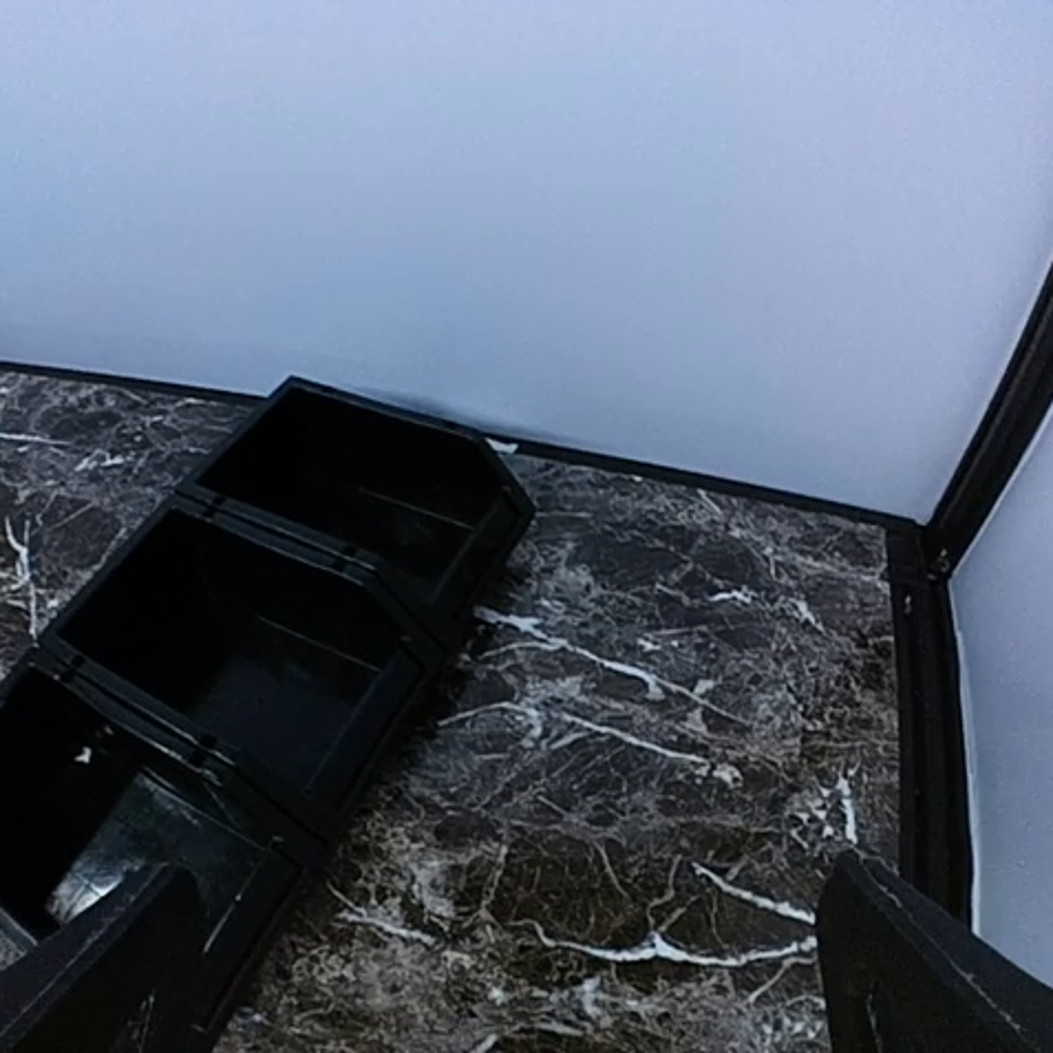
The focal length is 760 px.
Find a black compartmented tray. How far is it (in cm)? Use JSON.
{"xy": [374, 484], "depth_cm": 50.3}
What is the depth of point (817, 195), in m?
0.390
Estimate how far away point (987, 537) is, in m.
0.480
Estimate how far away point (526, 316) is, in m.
0.507
